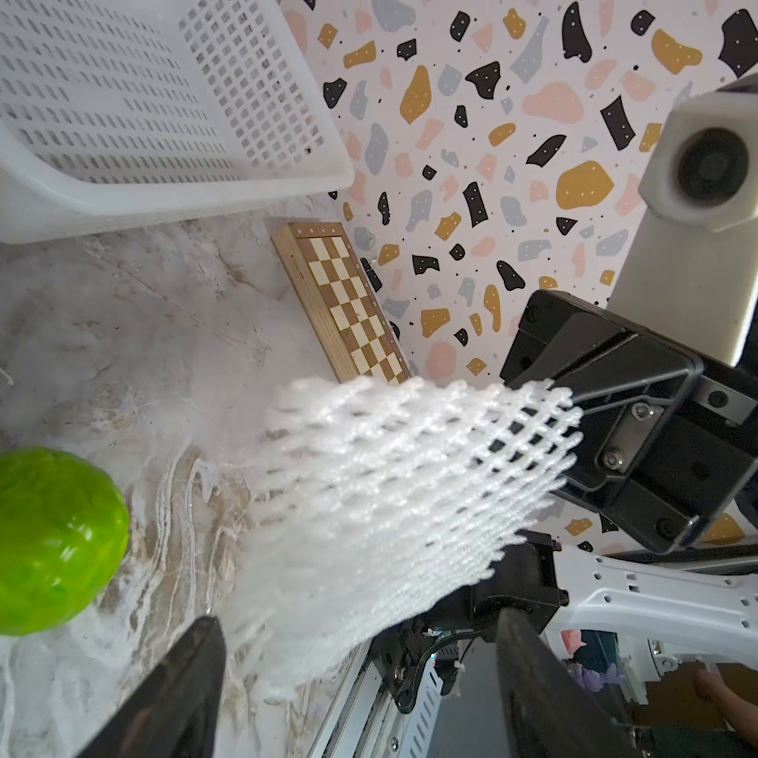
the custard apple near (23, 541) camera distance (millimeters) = 161
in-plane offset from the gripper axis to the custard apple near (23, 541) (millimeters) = left by 128, down by 31
